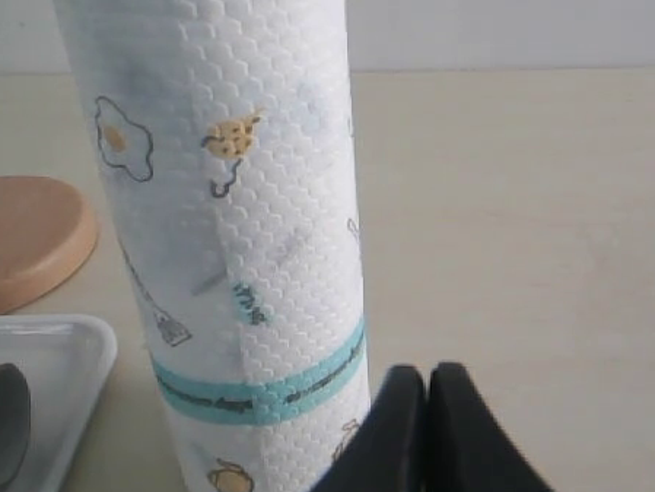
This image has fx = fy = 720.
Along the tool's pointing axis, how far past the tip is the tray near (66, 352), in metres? 0.223 m
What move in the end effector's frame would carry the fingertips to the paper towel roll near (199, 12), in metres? left: 0.056 m; up: 0.058 m; forward: 0.085 m
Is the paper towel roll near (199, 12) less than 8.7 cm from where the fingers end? no
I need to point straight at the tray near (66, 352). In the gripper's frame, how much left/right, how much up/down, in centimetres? left: 18.3 cm; down: 11.8 cm
